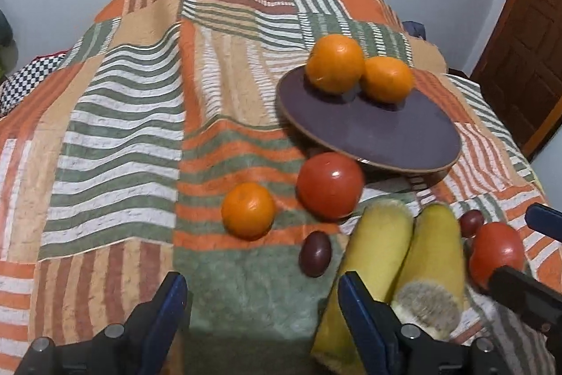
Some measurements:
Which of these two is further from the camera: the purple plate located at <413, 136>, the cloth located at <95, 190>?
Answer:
purple plate
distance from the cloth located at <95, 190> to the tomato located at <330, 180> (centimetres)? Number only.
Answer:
17.4
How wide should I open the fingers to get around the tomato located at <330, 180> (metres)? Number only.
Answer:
0.044
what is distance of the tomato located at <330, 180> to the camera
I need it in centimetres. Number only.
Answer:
17.1
